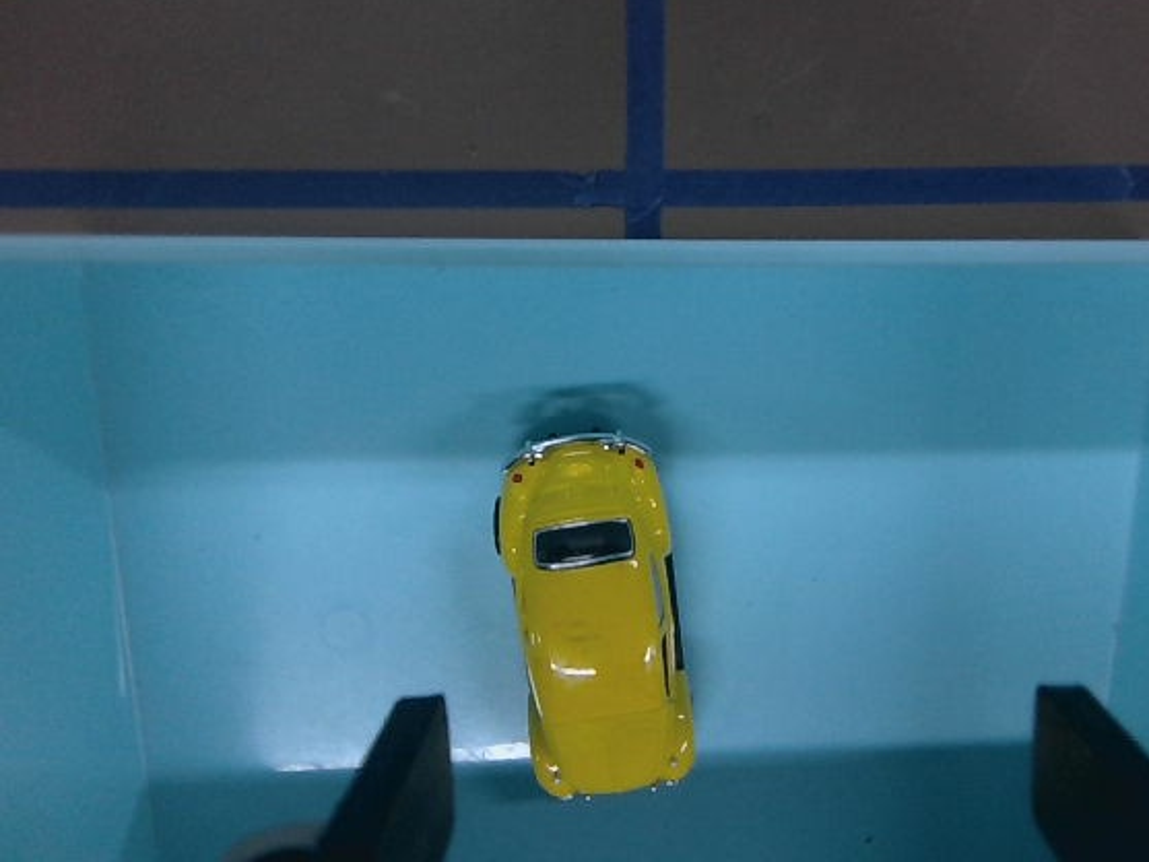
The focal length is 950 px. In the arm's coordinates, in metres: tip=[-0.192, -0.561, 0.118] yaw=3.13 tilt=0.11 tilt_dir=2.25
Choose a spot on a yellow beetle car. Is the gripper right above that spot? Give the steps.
Yellow beetle car: at (580, 510)
Where the gripper would land: (678, 502)
Error right in the picture: about -0.027 m
Error up in the picture: about 0.010 m
Picture right, in the arm's axes = (cos(yaw), sin(yaw)) = (cos(3.13), sin(3.13)) = (-1.000, 0.012)
Picture up, in the arm's axes = (-sin(yaw), cos(yaw)) = (-0.012, -1.000)
Move = error right * picture right + error up * picture up = -0.027 * (-1.000, 0.012) + 0.010 * (-0.012, -1.000) = (0.027, -0.010) m
Goal = tip + move = (-0.192, -0.561) + (0.027, -0.010) = (-0.165, -0.571) m
Length of the move = sqrt(0.027^2 + (-0.010)^2) = 0.029 m
Lined up (within 0.02 m)? 0.029 >= 0.02, so no
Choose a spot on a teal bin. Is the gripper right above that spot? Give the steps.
Teal bin: at (970, 475)
Where the gripper would land: (678, 502)
Error right in the picture: about 0.085 m
Error up in the picture: about 0.004 m
Picture right, in the arm's axes = (cos(yaw), sin(yaw)) = (cos(3.13), sin(3.13)) = (-1.000, 0.012)
Picture up, in the arm's axes = (-sin(yaw), cos(yaw)) = (-0.012, -1.000)
Move = error right * picture right + error up * picture up = 0.085 * (-1.000, 0.012) + 0.004 * (-0.012, -1.000) = (-0.085, -0.003) m
Goal = tip + move = (-0.192, -0.561) + (-0.085, -0.003) = (-0.277, -0.564) m
Length of the move = sqrt((-0.085)^2 + (-0.003)^2) = 0.085 m
Lined up (within 0.02 m)? 0.085 >= 0.02, so no
